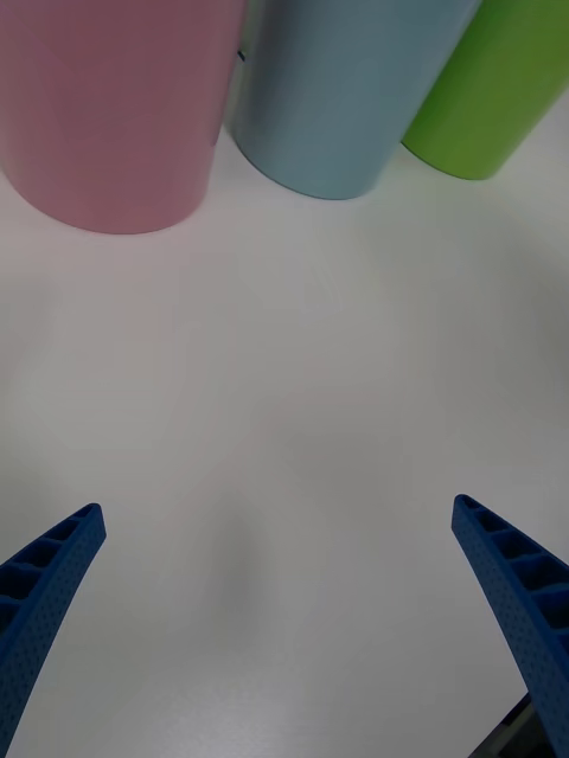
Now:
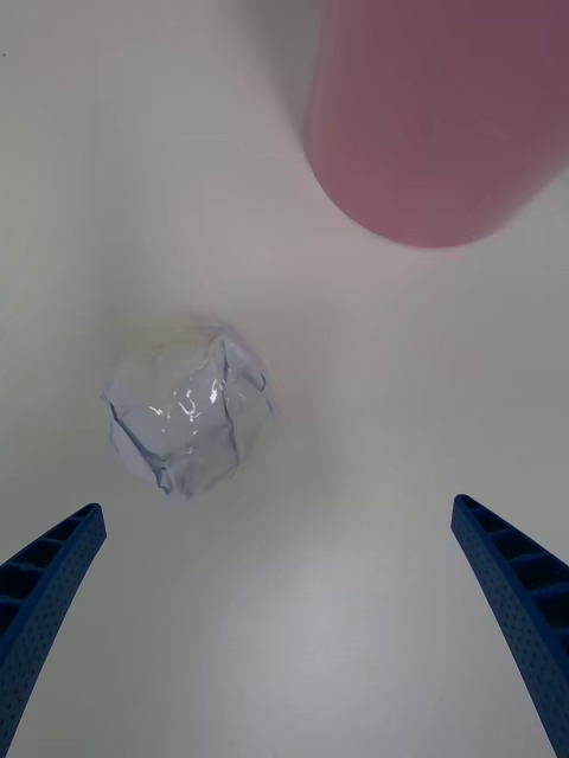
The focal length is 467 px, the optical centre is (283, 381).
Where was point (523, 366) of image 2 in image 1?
[221, 311]
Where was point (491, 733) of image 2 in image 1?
[236, 609]
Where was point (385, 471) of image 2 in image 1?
[104, 407]
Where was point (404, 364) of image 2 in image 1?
[115, 321]
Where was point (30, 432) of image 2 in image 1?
out of view
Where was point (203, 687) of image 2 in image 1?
out of view
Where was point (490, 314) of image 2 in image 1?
[188, 278]
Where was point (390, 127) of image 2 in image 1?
[33, 116]
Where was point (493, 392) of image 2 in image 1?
[198, 333]
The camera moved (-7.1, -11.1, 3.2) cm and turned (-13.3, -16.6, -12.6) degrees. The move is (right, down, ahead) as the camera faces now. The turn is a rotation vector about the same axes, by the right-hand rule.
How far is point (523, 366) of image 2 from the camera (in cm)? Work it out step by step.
Same point in image 1: (221, 311)
Lens distortion: small
With the camera's turn undone = (221, 311) rotated by (13.3, 16.6, 12.6) degrees = (388, 195)
Shift in y = 195 - 366 = -171 px
Pixels from centre = 195 - 381 = -186 px
Depth = (focal length * move down - pixels from centre * move ahead) / shift = (467 * (-11.1) - (-186) * 3.2) / (-171) = (-5183.7 - (-595.2)) / (-171) = -4588.5 / (-171) = 26.8 cm
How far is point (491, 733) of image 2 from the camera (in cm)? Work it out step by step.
Same point in image 1: (236, 609)
Lens distortion: small
With the camera's turn undone = (236, 609) rotated by (13.3, 16.6, 12.6) degrees = (336, 487)
Shift in y = 487 - 733 = -246 px
Pixels from centre = 487 - 381 = 106 px
Depth = (focal length * move down - pixels from centre * move ahead) / shift = (467 * (-11.1) - 106 * 3.2) / (-246) = (-5183.7 - 339.2) / (-246) = -5522.9 / (-246) = 22.5 cm
